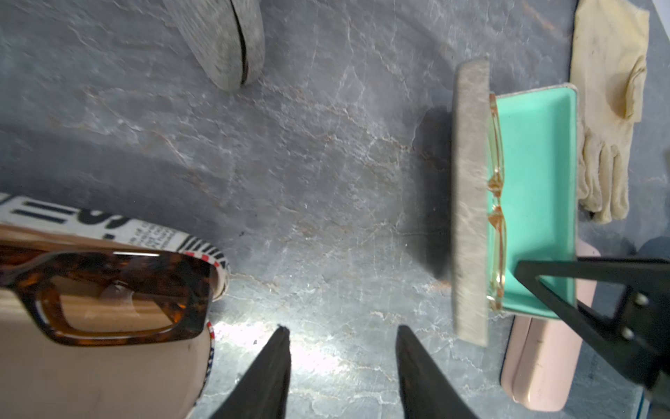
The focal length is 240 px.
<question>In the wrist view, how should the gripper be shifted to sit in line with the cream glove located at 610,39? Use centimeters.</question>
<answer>32 cm to the right / 13 cm up</answer>
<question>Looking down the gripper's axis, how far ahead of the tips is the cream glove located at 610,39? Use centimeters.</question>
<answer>~27 cm</answer>
